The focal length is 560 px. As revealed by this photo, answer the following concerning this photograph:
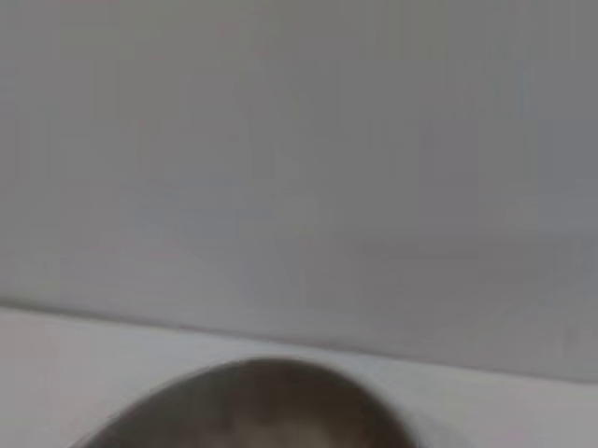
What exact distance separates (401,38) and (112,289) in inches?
13.19

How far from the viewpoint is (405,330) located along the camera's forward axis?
0.37 meters

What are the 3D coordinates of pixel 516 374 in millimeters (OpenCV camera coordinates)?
(131, 93, 354)

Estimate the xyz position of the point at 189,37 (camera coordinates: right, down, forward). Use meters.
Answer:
(-0.058, -0.094, 0.286)

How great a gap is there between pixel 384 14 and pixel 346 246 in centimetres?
14.2

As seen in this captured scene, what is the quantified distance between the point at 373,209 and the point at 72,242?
0.851 ft

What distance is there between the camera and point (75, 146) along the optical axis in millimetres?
371

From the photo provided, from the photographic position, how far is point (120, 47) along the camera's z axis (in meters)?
0.30

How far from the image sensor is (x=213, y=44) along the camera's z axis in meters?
0.28

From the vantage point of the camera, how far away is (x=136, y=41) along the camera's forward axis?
299 mm

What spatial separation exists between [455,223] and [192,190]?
0.533 ft

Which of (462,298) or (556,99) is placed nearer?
(556,99)

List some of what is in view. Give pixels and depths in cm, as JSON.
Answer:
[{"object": "grey wall", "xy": [299, 140], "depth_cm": 30.0}]

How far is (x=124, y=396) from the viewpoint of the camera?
45.2 cm

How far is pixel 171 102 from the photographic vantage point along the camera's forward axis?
1.039 feet

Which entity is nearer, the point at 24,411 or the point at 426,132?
the point at 426,132

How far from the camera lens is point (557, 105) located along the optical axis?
239 millimetres
